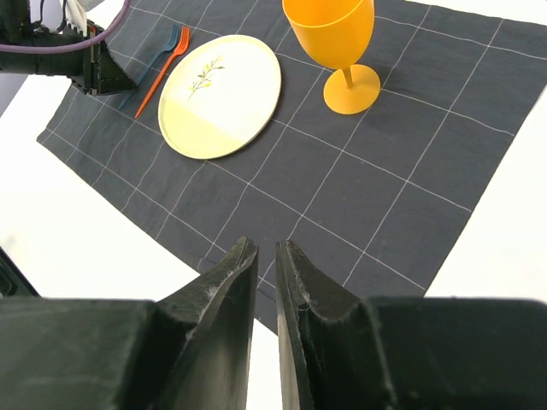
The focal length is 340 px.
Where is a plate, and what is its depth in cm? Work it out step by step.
Location: (219, 98)
Edges: (170, 146), (269, 48)
Apparent size = √((269 - 170)² + (146 - 48)²) = 139 px
Physical size ≈ 21.1 cm
Depth = focal length · physical size / apparent size = 340 · 21.1 / 139 = 51.6 cm
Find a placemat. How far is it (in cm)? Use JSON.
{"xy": [374, 190], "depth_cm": 40.1}
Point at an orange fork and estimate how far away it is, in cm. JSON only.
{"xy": [183, 44], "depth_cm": 57.6}
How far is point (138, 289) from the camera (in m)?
0.483
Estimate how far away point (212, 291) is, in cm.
8.3
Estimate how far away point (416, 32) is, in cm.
43.3
